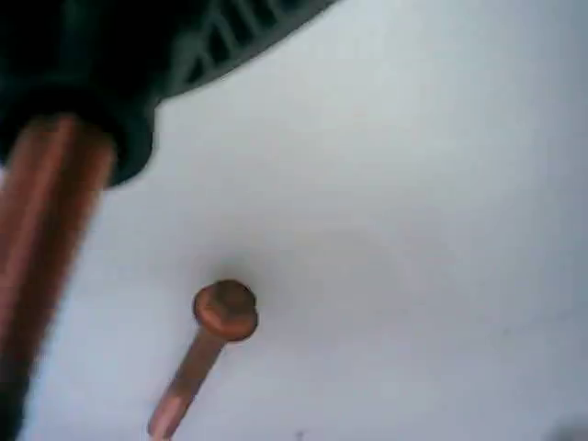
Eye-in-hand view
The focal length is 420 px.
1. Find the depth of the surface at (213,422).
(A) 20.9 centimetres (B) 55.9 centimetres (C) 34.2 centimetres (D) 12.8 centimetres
A
